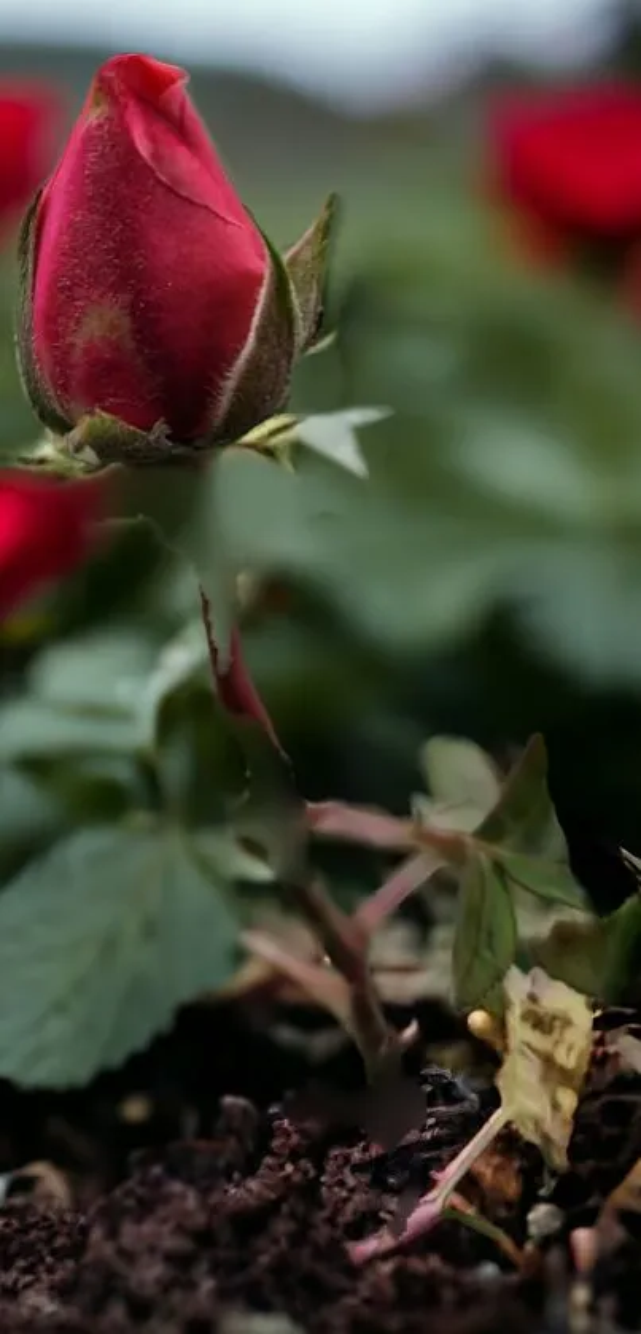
How far does the camera sit from the dried leaf seen at column 544, row 1059?
Answer:
23.4 cm
Guess how far the green sepal seen at column 26, row 328 is from the lens.
Answer:
21.9 cm
How far away does the small green leaflet seen at column 482, row 932 sit from the point where this was shot?
Answer:
23.8 cm
Distance of the red rose bud seen at column 156, row 282 from the lens?
Answer:
21.4 cm
